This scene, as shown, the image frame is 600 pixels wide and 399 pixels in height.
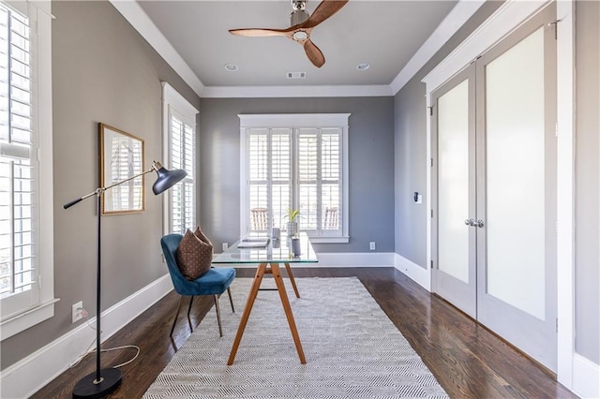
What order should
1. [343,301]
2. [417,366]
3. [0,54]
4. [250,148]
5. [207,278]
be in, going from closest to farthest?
[0,54] < [417,366] < [207,278] < [343,301] < [250,148]

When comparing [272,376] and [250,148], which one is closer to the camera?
[272,376]

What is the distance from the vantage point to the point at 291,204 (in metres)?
4.77

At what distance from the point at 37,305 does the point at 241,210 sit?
10.3 ft

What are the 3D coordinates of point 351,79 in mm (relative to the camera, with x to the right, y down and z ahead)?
(808, -1904, 4465)

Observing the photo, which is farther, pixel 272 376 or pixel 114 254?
pixel 114 254

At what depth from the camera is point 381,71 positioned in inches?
166

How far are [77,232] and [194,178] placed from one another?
96.6 inches

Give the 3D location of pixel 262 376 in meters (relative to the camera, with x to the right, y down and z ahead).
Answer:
(-0.24, 1.16, 1.85)

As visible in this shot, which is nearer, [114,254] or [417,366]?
[417,366]

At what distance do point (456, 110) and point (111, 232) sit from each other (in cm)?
359

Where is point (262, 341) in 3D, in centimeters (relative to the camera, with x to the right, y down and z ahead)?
(-30, 115, 229)

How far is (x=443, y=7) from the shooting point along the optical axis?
2.78 metres

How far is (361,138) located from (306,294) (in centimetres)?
278

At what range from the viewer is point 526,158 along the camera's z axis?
212 centimetres

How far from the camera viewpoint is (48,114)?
5.93 ft

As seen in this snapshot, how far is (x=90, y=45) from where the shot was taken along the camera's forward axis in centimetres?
223

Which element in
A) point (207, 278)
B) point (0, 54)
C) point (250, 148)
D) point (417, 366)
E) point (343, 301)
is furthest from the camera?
point (250, 148)

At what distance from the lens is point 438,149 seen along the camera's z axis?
339 cm

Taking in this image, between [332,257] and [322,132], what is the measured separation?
2116mm

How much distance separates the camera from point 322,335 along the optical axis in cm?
239

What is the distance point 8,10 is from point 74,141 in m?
0.79

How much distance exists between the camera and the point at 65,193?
197 centimetres
